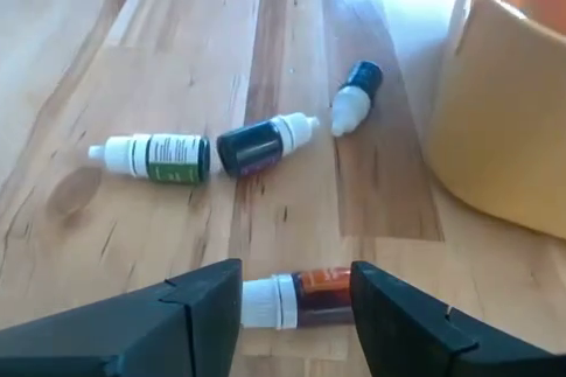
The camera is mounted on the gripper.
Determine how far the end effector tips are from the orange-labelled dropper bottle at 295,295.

About 0.5 inches.

